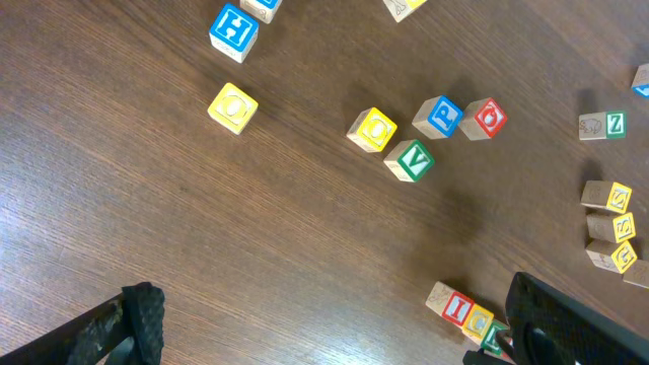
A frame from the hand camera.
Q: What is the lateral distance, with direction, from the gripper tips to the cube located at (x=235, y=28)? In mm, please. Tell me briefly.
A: 72mm to the left, roughly.
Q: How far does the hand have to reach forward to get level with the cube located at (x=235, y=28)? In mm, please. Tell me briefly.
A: Approx. 224mm.
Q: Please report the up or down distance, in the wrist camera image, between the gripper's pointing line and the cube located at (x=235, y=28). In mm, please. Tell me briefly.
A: About 68mm up.
